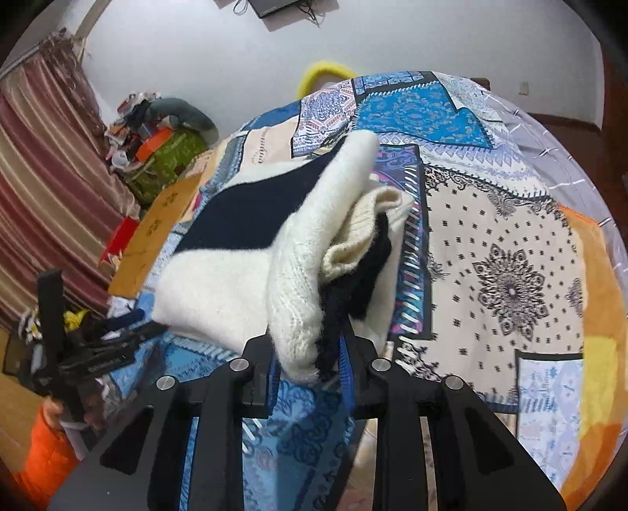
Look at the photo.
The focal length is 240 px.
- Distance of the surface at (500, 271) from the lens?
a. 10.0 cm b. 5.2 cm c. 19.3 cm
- c
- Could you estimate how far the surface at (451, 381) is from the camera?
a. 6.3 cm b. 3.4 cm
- a
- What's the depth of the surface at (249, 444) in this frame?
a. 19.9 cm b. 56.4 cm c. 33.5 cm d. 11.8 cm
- d
